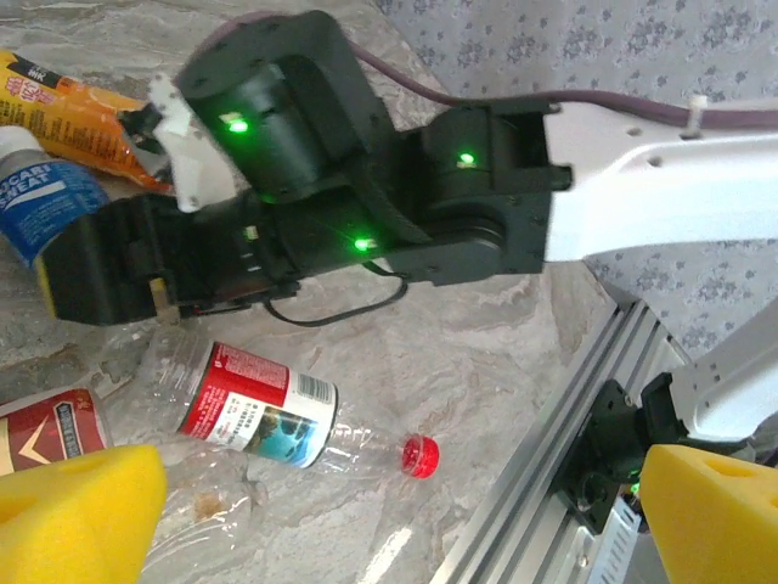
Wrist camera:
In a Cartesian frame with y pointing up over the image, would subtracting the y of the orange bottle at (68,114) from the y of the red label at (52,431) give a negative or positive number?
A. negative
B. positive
A. negative
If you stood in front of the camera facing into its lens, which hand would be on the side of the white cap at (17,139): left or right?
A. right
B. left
A. right
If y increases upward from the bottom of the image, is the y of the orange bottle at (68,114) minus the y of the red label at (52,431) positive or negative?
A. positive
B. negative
A. positive
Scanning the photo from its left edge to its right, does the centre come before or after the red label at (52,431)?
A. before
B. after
B. after
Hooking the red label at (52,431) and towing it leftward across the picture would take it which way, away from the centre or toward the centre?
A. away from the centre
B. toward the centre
A. away from the centre
